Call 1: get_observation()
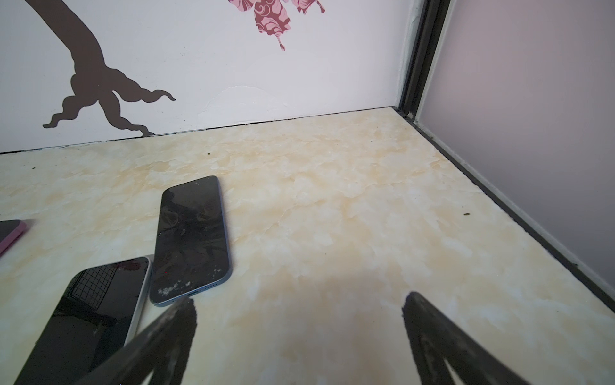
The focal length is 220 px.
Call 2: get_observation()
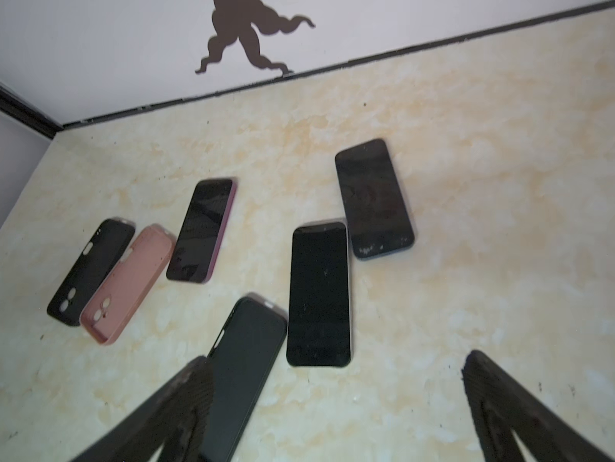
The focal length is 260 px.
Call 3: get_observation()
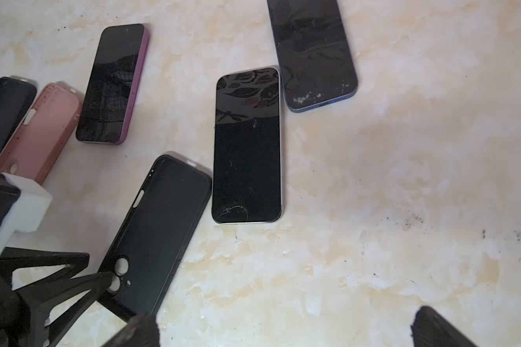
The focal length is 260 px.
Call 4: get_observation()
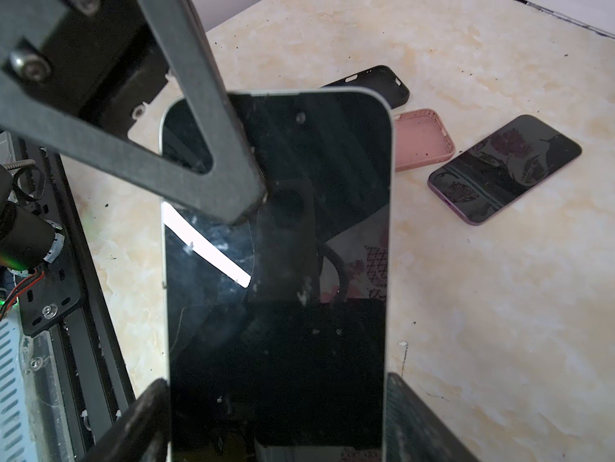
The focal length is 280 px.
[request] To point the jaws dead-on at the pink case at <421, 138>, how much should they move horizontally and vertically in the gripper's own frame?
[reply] Go 18.4 cm to the right and 3.3 cm up.
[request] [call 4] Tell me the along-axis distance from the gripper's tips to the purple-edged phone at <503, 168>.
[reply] 23.1 cm more.
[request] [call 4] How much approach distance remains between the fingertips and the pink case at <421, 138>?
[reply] 28.8 cm or so.
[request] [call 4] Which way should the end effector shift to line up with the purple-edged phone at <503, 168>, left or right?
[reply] Right.
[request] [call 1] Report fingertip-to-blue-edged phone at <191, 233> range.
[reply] Roughly 17.7 cm.
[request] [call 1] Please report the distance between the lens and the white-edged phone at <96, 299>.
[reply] About 18.7 cm from the camera.
